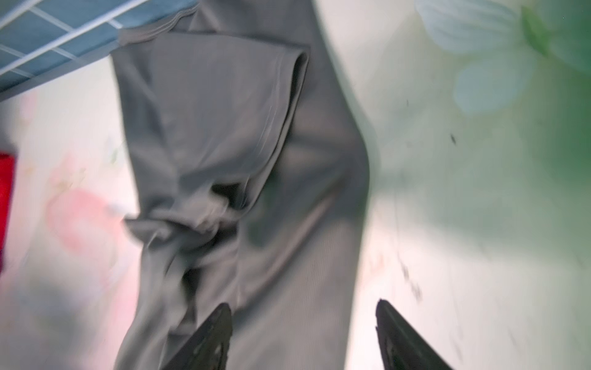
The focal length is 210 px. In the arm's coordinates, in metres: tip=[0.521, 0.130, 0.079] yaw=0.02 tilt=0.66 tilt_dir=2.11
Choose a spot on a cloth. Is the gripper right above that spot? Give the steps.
Cloth: pixel (249, 156)
Spot straight below the gripper: (328, 273)
Error right in the image ≈ -0.063 m
Error up in the image ≈ 0.086 m
Image right, in the arm's axes = (cos(yaw), sin(yaw)) = (cos(0.02), sin(0.02)) = (1.000, 0.020)
Image up, in the arm's axes = (-sin(yaw), cos(yaw)) = (-0.020, 1.000)
Move = error right × image right + error up × image up = -0.063 × (1.000, 0.020) + 0.086 × (-0.020, 1.000) = (-0.065, 0.085) m
New position = tip + move = (0.521, 0.130) + (-0.065, 0.085) = (0.456, 0.215) m
Length of the move = √((-0.065)² + 0.085²) = 0.107 m
Lined up (within 0.02 m)? 0.107 ≥ 0.02, so no
